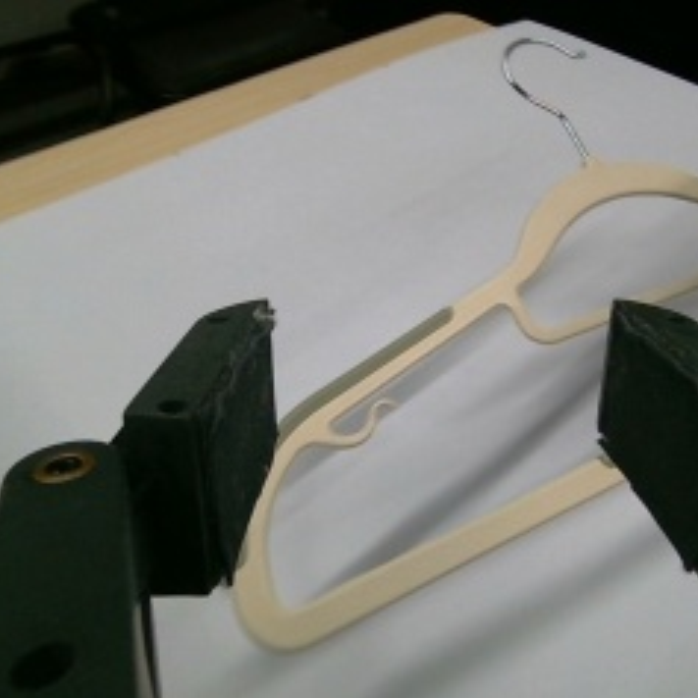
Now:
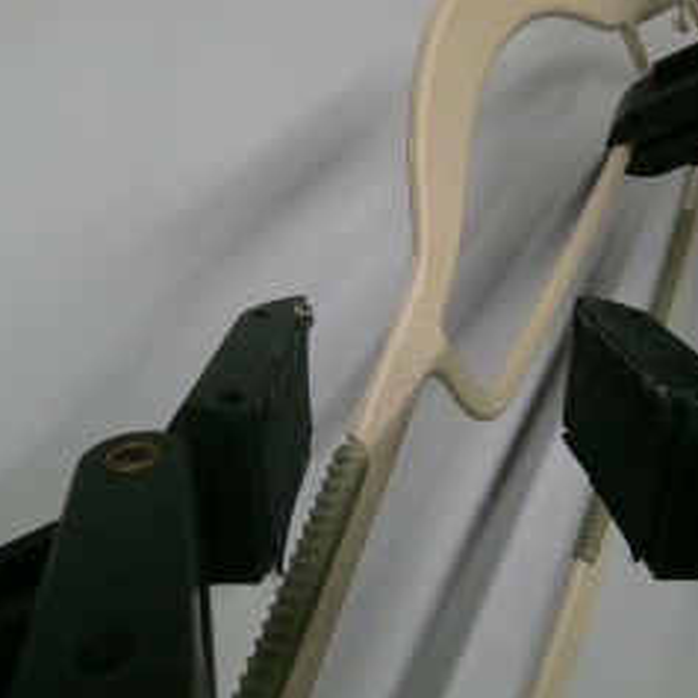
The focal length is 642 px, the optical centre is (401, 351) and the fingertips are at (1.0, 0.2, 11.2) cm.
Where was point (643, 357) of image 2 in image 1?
[694, 364]
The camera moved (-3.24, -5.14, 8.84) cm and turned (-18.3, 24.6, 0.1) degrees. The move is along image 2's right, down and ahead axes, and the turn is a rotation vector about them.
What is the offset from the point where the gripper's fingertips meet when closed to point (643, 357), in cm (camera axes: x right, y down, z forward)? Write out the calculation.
Same point in image 1: (694, 364)
Lens distortion: small
With the camera's turn undone = (694, 364) rotated by (18.3, -24.6, -0.1) degrees = (404, 158)
Shift in x = 404 − 643 = -239 px
Pixels from centre = 404 − 401 = 3 px
Depth = (focal length × move right − pixels from centre × move ahead) ÷ shift = (642 × (-3.24) − 3 × 8.84) ÷ (-239) = (-2080.08 − 26.52) ÷ (-239) = -2106.6 ÷ (-239) = 8.8 cm
Right of the camera = (x − centre x) × depth ÷ focal length = (643 − 401) × 8.8 ÷ 642 = 3.3 cm
Down from the camera = (y − centre y) × depth ÷ focal length = (357 − 351) × 8.8 ÷ 642 = 0.1 cm
Offset = (right, down, depth) − fingertips = (3.3, 0.1, 8.8) − (1.0, 0.2, 11.2) = (2.3, -0.1, -2.4) cm
Would the fingertips close on that exact spot? maybe
